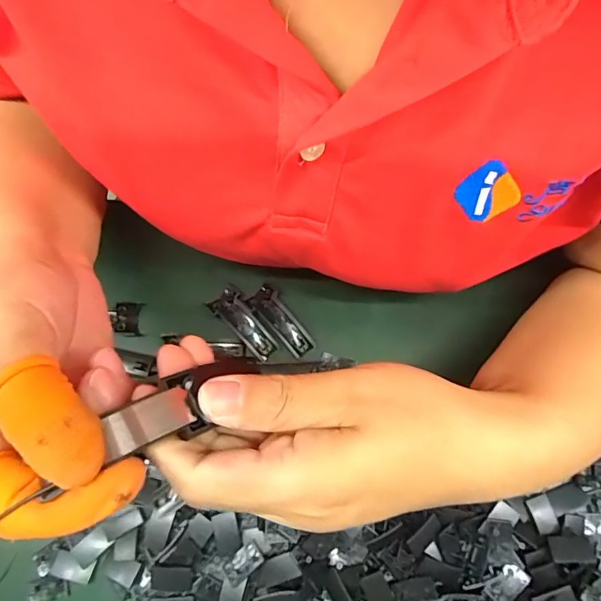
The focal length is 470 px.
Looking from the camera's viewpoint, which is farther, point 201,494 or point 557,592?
point 557,592

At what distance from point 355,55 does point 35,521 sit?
20.5 centimetres

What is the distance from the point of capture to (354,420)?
166mm

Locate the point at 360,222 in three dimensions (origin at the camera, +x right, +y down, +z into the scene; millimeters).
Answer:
(29, -38, 229)

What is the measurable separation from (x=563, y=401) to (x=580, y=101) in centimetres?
11.6

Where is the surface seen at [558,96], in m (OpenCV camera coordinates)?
(0.092, -0.073, 0.167)

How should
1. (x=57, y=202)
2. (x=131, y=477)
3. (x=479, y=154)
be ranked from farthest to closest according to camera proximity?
(x=57, y=202) → (x=479, y=154) → (x=131, y=477)

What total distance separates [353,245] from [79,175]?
0.169 m

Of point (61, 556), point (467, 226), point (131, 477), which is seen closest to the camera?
point (131, 477)

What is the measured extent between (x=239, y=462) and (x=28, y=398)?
6.9 centimetres

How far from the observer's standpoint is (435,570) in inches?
11.50

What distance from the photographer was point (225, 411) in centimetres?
16.8

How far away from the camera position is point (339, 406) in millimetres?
169

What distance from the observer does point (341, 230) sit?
0.772 feet

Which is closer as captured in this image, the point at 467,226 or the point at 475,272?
the point at 467,226

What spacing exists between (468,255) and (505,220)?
0.033 metres

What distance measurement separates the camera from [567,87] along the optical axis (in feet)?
0.539

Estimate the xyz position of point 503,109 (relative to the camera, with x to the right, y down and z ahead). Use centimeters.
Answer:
(7.6, -7.2, 17.6)

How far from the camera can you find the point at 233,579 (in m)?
0.292

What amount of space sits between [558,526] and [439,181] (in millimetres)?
244

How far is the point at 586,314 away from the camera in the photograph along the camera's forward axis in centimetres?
24.5

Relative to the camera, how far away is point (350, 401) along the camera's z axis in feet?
0.557

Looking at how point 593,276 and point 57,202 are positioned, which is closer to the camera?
point 57,202
